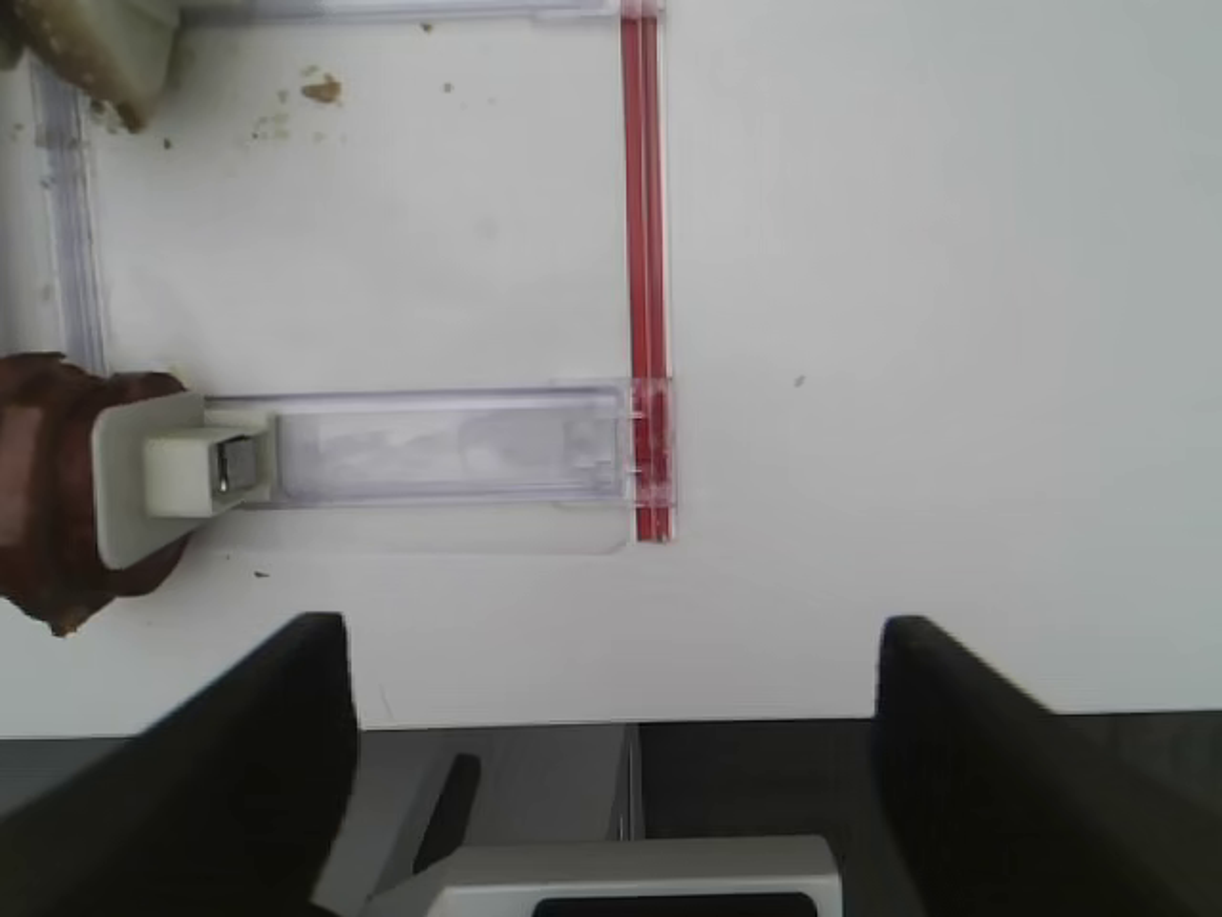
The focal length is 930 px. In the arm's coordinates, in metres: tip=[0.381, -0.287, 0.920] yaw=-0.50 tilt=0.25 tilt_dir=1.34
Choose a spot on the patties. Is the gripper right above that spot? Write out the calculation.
Patties: at (48, 497)
Going straight down, the gripper lands at: (648, 468)
Gap right in the picture ~ -0.137 m
Gap up in the picture ~ 0.003 m
Picture right, in the arm's axes = (cos(yaw), sin(yaw)) = (cos(-0.50), sin(-0.50)) = (0.878, -0.479)
Picture up, in the arm's axes = (-sin(yaw), cos(yaw)) = (0.479, 0.878)
Move = gap right * picture right + gap up * picture up = -0.137 * (0.878, -0.479) + 0.003 * (0.479, 0.878) = (-0.119, 0.068) m
New position = tip + move = (0.381, -0.287) + (-0.119, 0.068) = (0.262, -0.219) m
Distance to move = sqrt((-0.119)**2 + 0.068**2) = 0.137 m
Lined up (within 0.02 m)? 0.137 >= 0.02, so no
